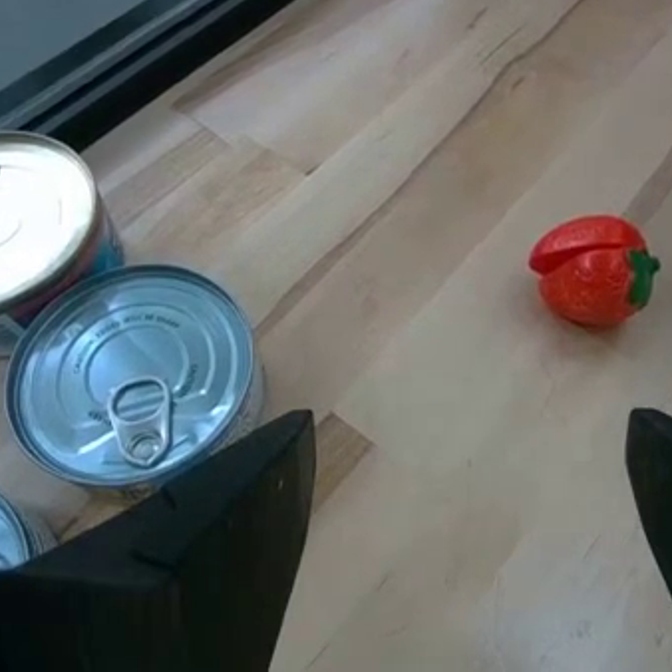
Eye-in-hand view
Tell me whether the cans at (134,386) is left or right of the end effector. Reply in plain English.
The lateral correction needed for the cans at (134,386) is to the left.
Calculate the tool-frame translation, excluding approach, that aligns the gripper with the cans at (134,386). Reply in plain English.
The sideways and vertical offset from the gripper's axis to the cans at (134,386) is 11.0 cm left and 4.3 cm down.
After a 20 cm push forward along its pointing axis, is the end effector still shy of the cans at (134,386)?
no
